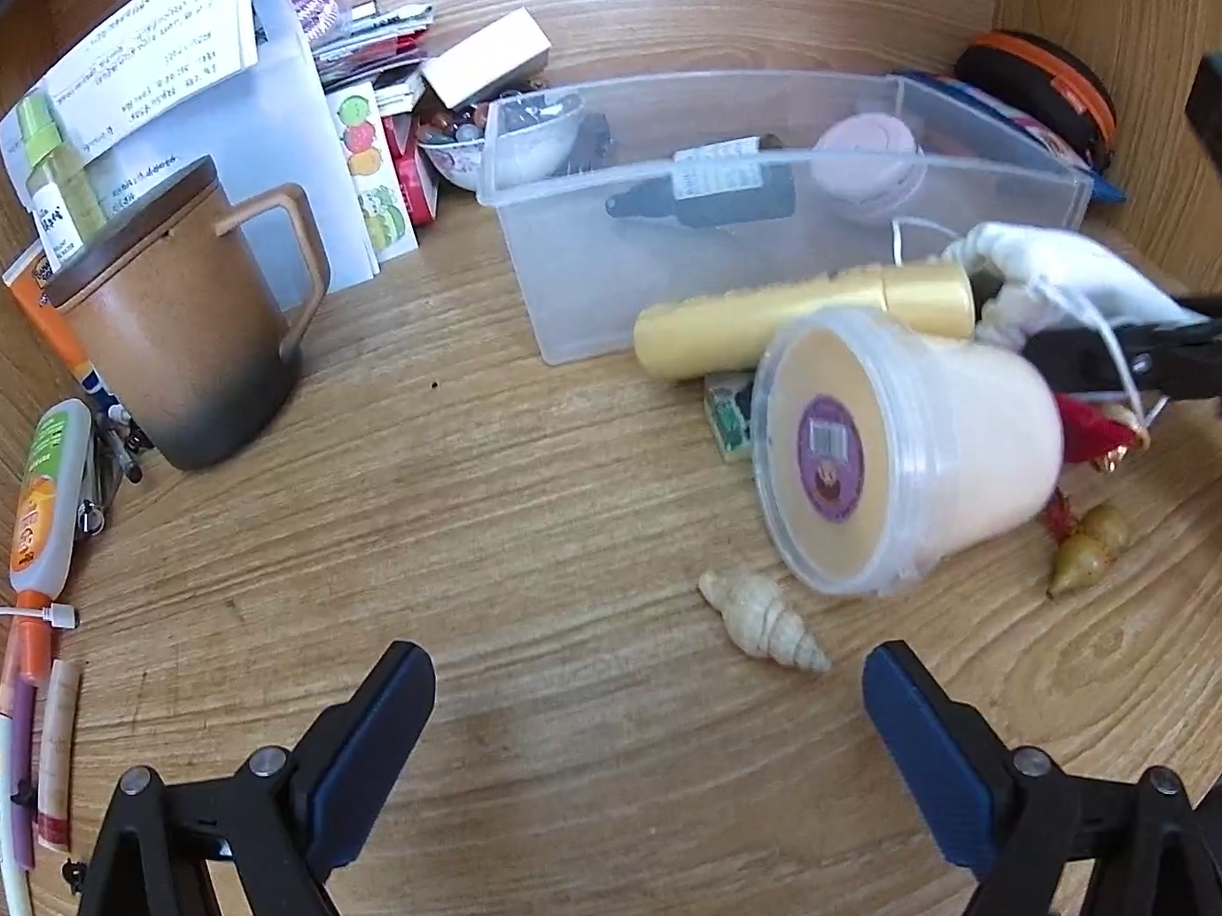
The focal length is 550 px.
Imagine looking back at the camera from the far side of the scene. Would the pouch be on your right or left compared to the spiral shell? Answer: left
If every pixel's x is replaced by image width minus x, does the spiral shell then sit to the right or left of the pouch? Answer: right
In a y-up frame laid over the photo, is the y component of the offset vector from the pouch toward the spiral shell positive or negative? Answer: negative
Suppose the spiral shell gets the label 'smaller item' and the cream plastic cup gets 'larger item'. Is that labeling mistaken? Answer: no
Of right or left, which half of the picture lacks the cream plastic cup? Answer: left
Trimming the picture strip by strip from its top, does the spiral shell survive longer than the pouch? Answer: yes
